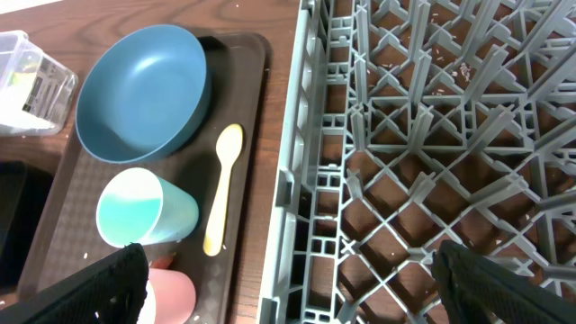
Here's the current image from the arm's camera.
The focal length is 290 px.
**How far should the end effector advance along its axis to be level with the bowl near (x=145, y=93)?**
36.4 centimeters

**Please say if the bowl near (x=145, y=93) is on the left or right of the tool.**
Left

